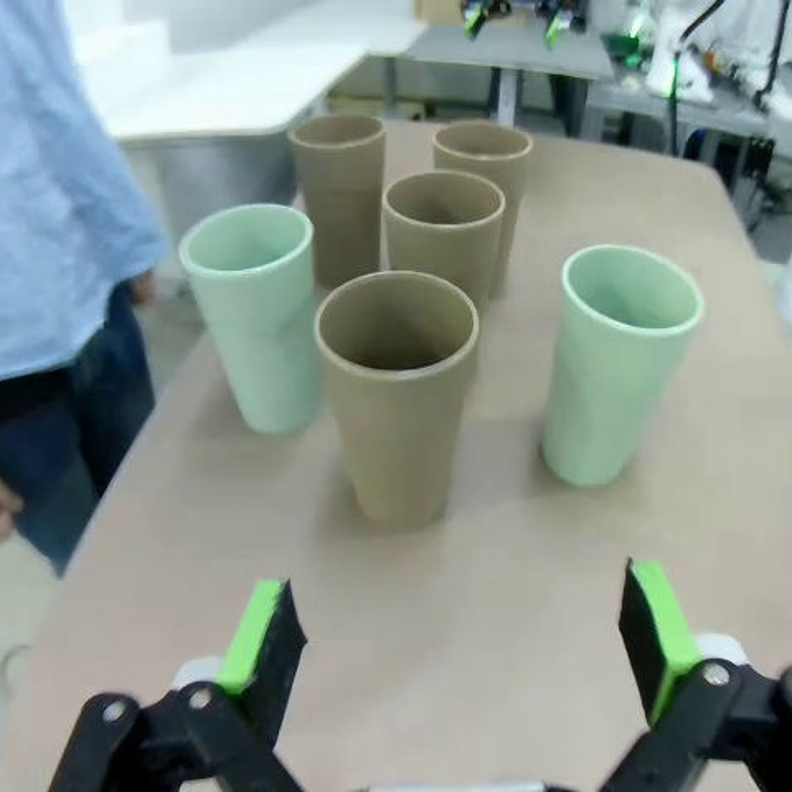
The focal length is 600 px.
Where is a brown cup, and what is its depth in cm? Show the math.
Position in the image: (395, 330)
Opposite edges: (396, 273), (396, 525)
Size in the image = 525 - 273 = 252 px
Actual size ≈ 18.1 cm
Depth = focal length * actual size / size in the image = 600 * 18.1 / 252 = 43.1 cm
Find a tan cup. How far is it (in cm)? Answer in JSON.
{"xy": [457, 251], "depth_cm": 47.1}
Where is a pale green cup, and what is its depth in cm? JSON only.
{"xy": [634, 306], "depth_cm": 43.6}
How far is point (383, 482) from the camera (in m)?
0.405
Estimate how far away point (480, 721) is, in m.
0.334
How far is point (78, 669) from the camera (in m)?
0.335
